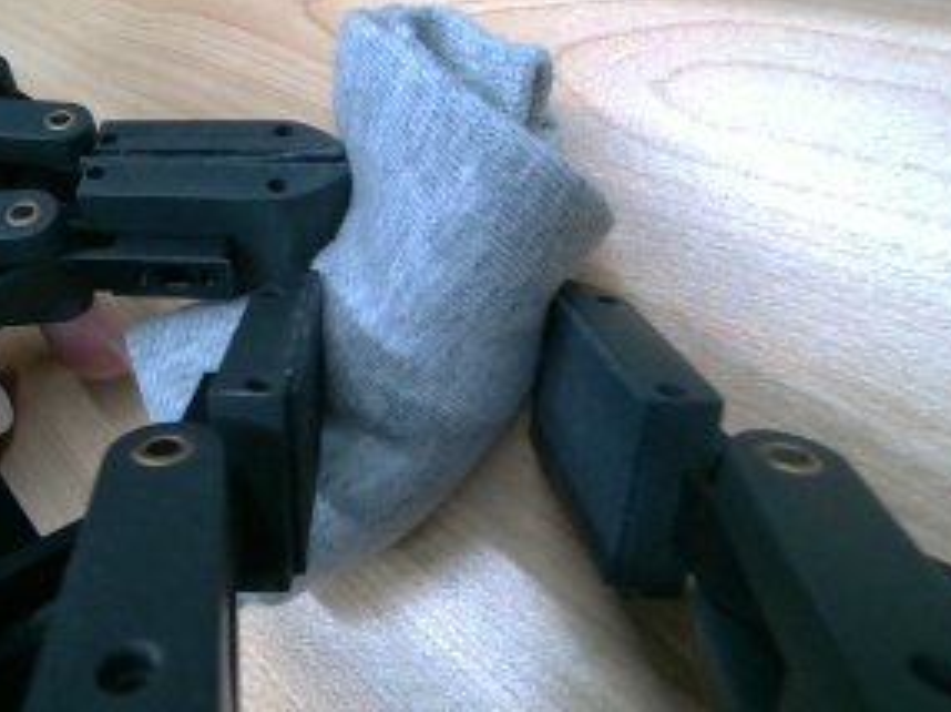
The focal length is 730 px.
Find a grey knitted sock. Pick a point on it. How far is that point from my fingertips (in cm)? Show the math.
Where the fingertips would meet: at (428, 354), depth ≈ 11.2 cm
Grey knitted sock: at (477, 217), depth ≈ 7.9 cm
Ahead = object depth − fingertip depth = 7.9 − 11.2 = -3.3 cm
Right of the fingertips ≈ 0.3 cm
Down from the fingertips ≈ -1.7 cm
Distance = √(ahead² + right² + down²) = √((-3.3)² + 0.3² + (-1.7)²) = 3.7 cm
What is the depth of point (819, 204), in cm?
10.0
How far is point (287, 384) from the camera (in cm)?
7.1
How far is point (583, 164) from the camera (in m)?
0.122
